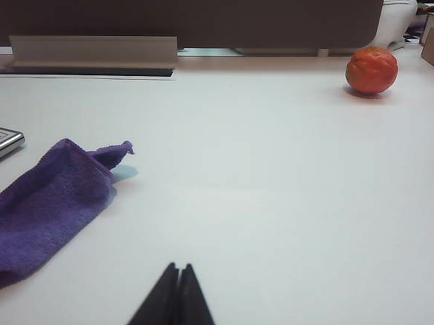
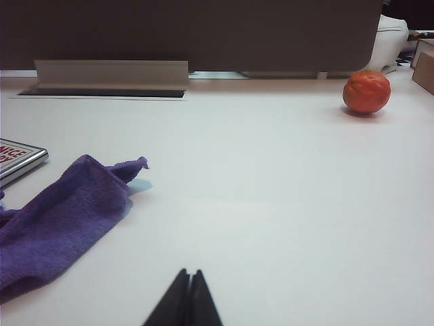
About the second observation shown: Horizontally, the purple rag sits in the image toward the left.
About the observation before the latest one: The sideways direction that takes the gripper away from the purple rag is right.
